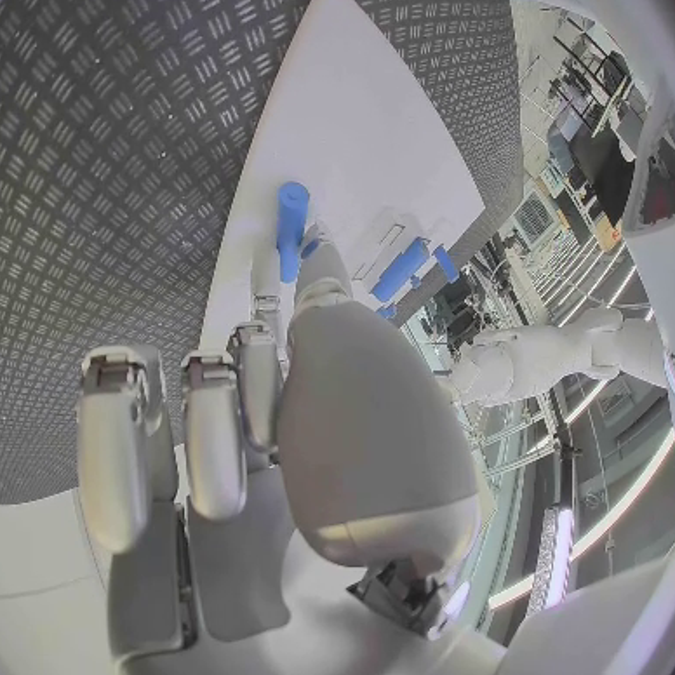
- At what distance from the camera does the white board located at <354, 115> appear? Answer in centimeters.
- approx. 8.7 cm
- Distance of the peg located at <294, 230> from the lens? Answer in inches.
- approx. 4.2 in
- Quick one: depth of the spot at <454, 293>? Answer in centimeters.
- approx. 163.5 cm
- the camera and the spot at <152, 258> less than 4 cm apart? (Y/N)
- N
